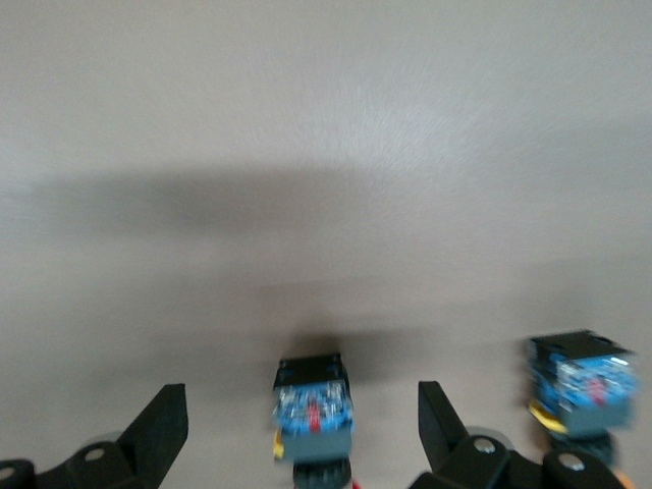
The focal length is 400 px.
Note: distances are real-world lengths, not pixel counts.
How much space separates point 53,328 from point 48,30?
0.444ft

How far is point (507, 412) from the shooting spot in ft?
0.676

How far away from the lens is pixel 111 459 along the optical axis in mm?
101

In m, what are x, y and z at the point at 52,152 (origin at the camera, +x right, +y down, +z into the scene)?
(-0.124, -0.042, 0.175)

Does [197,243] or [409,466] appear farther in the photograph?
[409,466]

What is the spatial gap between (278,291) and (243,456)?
94mm

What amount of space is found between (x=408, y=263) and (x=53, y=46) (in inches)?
7.21

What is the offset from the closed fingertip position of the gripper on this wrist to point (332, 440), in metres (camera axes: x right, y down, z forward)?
(0.013, 0.027, 0.011)

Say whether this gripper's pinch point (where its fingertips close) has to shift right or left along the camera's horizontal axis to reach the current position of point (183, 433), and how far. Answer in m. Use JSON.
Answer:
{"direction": "left", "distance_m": 0.043}

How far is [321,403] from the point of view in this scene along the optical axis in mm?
173

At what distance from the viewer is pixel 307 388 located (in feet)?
0.570

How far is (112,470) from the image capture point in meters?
0.096

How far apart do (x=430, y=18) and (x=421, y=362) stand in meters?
0.160

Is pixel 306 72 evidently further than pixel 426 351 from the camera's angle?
No

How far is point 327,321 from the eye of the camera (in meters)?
0.195

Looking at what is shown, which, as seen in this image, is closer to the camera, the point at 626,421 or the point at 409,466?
the point at 626,421

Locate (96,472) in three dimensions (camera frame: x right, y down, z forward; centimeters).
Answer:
(-5.7, 5.5, 9.6)

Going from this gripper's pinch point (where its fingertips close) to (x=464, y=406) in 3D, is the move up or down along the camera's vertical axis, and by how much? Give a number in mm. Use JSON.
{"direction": "down", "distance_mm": 24}

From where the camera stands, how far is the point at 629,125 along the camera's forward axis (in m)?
0.180

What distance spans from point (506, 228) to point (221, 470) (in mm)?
193

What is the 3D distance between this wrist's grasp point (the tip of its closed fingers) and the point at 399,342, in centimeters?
5.9

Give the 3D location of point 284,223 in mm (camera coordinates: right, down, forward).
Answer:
(-20, -10, 184)

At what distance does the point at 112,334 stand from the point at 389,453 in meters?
0.156

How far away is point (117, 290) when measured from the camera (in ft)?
0.618

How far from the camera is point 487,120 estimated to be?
178 millimetres
